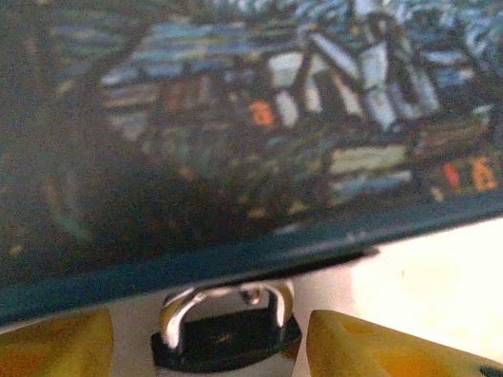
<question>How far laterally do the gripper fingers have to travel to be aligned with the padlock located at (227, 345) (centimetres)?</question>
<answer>0.4 right</answer>
